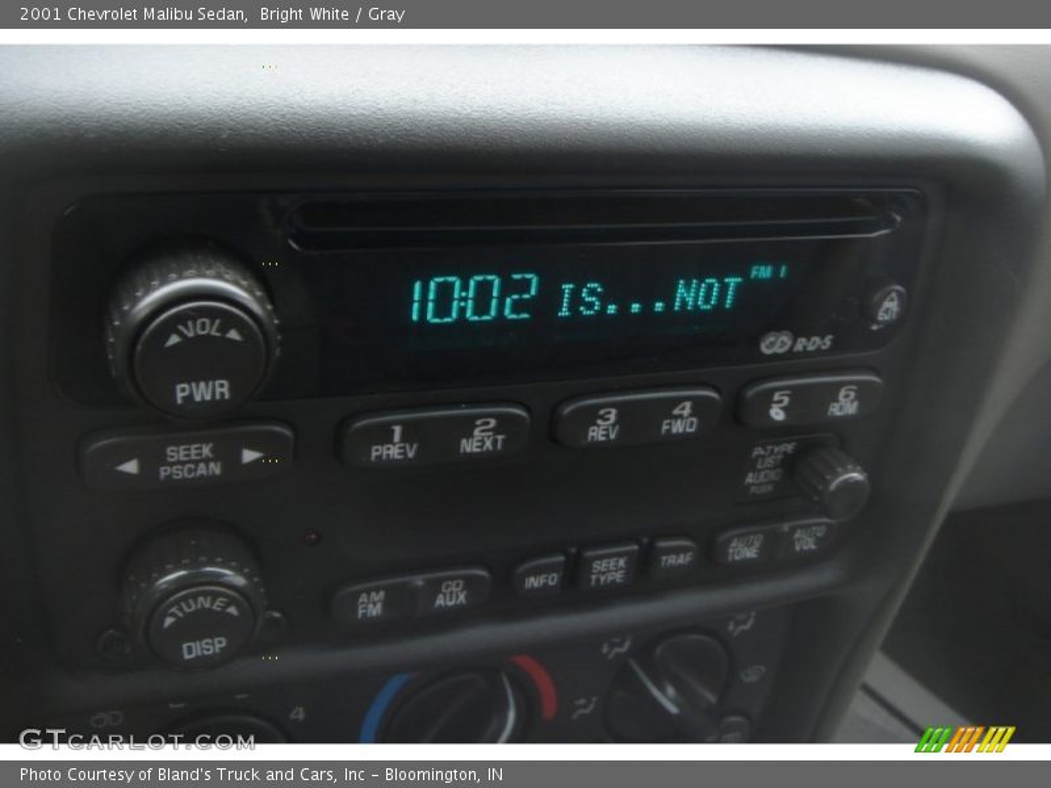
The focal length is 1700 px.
3D distance between the car stereo head unit near column 509, row 283 and the cd slot near column 574, row 218	2cm.
the car stereo head unit max extent	18cm.
the cd slot tip-to-tip length	13cm.
the digital display measured length	11cm.
